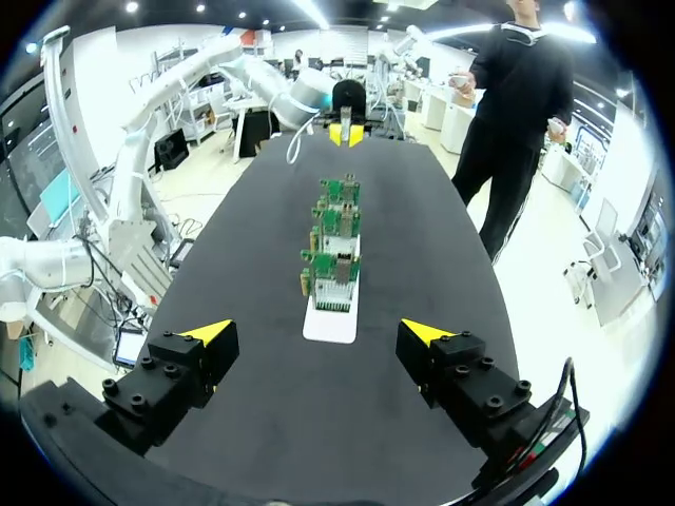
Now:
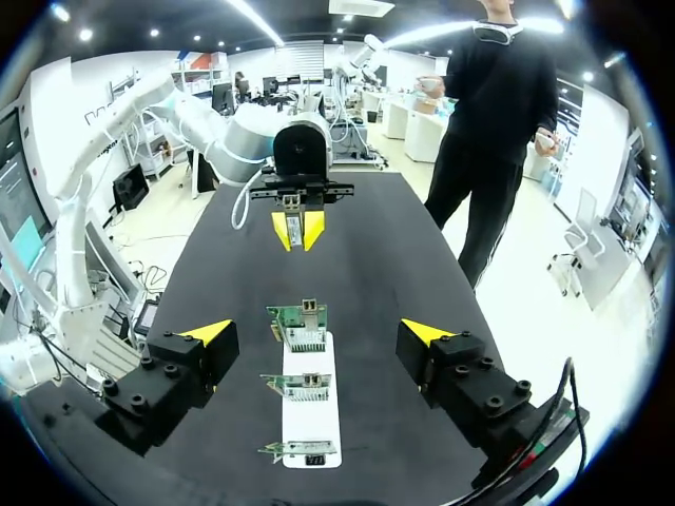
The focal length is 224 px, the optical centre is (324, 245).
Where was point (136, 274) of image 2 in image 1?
[172, 224]
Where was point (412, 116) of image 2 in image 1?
[450, 108]
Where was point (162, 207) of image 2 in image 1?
[202, 169]
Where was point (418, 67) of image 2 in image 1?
[461, 63]
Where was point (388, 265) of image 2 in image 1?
[410, 200]
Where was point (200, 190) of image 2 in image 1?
[242, 155]
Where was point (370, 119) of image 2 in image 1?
[410, 108]
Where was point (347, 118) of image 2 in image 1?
[387, 103]
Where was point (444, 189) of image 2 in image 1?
[469, 169]
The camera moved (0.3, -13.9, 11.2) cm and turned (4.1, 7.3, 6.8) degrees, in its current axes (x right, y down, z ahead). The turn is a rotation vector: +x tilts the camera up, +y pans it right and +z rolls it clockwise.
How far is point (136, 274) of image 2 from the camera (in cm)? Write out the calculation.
Same point in image 1: (172, 224)
Lens distortion: too large to triangulate
Depth ≈ 140.1 cm
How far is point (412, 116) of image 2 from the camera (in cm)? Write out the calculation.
Same point in image 1: (450, 108)
Lens distortion: too large to triangulate
Depth ≈ 254.3 cm
